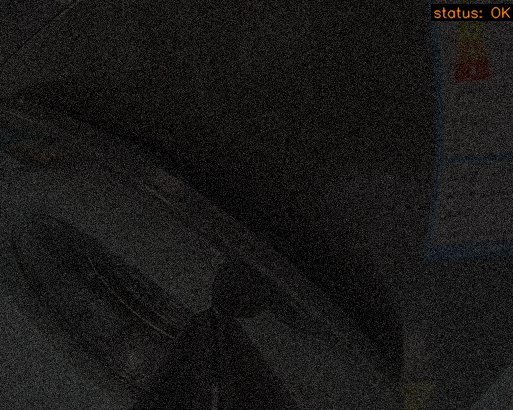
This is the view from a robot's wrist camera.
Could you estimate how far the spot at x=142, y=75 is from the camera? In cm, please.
Around 7.9 cm
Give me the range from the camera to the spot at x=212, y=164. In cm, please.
Around 8.9 cm
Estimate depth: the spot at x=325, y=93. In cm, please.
Around 7.0 cm
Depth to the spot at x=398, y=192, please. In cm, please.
Around 7.9 cm
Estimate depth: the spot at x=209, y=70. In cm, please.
Around 7.3 cm
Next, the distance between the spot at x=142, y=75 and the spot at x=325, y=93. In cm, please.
Around 5.9 cm
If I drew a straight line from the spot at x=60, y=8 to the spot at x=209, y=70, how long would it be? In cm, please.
Around 6.7 cm
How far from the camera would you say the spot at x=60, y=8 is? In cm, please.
Around 6.9 cm
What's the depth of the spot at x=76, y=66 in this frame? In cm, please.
Around 8.3 cm
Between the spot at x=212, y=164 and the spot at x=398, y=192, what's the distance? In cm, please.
Around 5.9 cm
